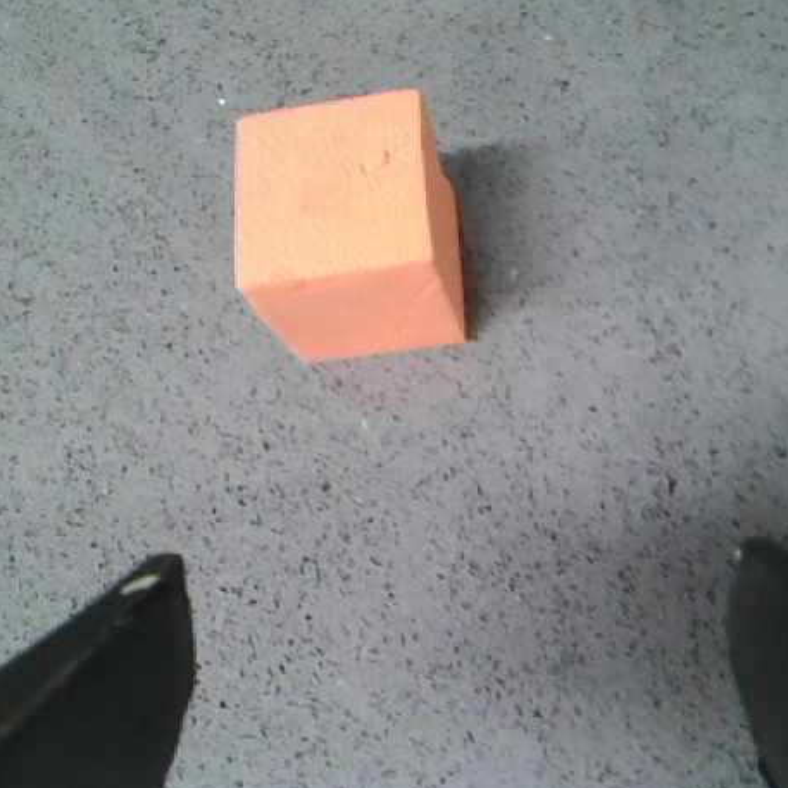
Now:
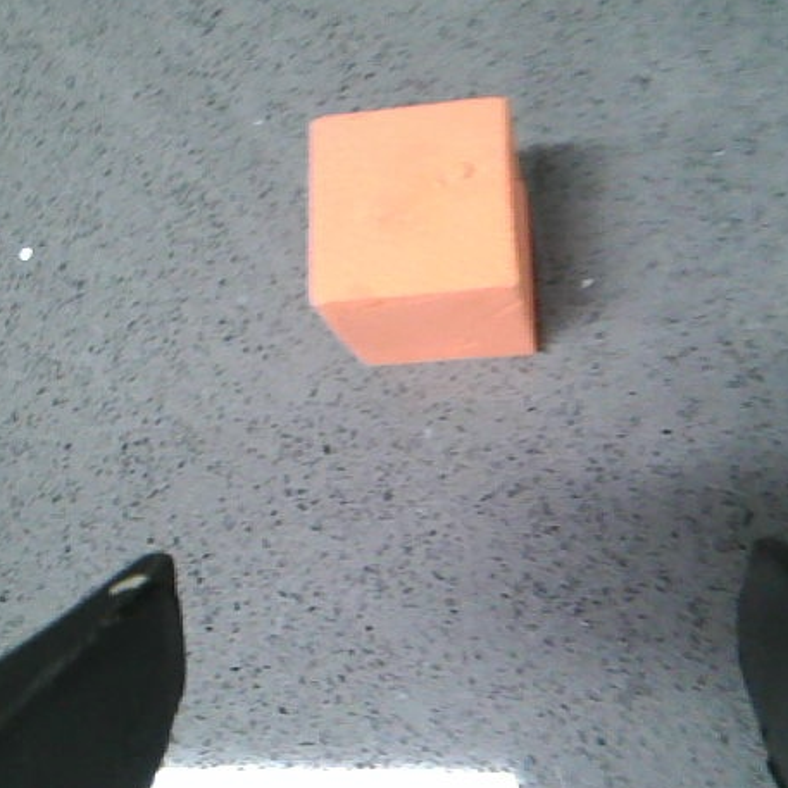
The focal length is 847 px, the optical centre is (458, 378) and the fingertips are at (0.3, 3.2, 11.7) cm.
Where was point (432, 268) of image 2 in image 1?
[351, 248]
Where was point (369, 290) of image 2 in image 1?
[293, 272]
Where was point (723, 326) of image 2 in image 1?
[643, 306]
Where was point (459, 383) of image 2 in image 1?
[393, 374]
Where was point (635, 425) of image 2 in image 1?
[562, 404]
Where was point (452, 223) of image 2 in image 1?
[370, 205]
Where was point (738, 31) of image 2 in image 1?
[650, 34]
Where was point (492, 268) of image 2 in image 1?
[408, 245]
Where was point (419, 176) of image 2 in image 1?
[339, 165]
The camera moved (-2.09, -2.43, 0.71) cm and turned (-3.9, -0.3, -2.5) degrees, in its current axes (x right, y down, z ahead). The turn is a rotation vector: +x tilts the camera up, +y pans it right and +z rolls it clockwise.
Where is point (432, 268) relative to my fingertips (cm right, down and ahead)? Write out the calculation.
Same point in image 1: (351, 248)
Lens distortion: small
Corrected for the turn = (351, 248) rotated by (3.9, 0.3, 2.5) degrees = (361, 184)
Shift in y = 184 - 268 = -84 px
Pixels from centre = 184 - 378 = -194 px
Depth = (focal length * move down - pixels from centre * move ahead) / shift = (847 * (-2.43) - (-194) * 0.71) / (-84) = (-2058.21 - (-137.74)) / (-84) = -1920.47 / (-84) = 22.9 cm
Right of the camera = (x - centre x) * depth / focal length = (432 - 458) * 22.9 / 847 = -0.7 cm
Down from the camera = (y - centre y) * depth / focal length = (268 - 378) * 22.9 / 847 = -3.0 cm
Offset = (right, down, depth) - fingertips = (-0.7, -3.0, 22.9) - (0.3, 3.2, 11.7) = (-1.0, -6.2, 11.2) cm
Would closing now pinch that exact spot? no
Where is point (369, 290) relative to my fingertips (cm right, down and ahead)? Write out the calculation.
Same point in image 1: (293, 272)
Lens distortion: small
Corrected for the turn = (293, 272) rotated by (3.9, 0.3, 2.5) degrees = (302, 206)
Shift in y = 206 - 290 = -84 px
Pixels from centre = 206 - 378 = -172 px
Depth = (focal length * move down - pixels from centre * move ahead) / shift = (847 * (-2.43) - (-172) * 0.71) / (-84) = (-2058.21 - (-122.12)) / (-84) = -1936.09 / (-84) = 23.0 cm
Right of the camera = (x - centre x) * depth / focal length = (369 - 458) * 23.0 / 847 = -2.4 cm
Down from the camera = (y - centre y) * depth / focal length = (290 - 378) * 23.0 / 847 = -2.4 cm
Offset = (right, down, depth) - fingertips = (-2.4, -2.4, 23.0) - (0.3, 3.2, 11.7) = (-2.7, -5.6, 11.3) cm
Would closing now pinch that exact spot? no
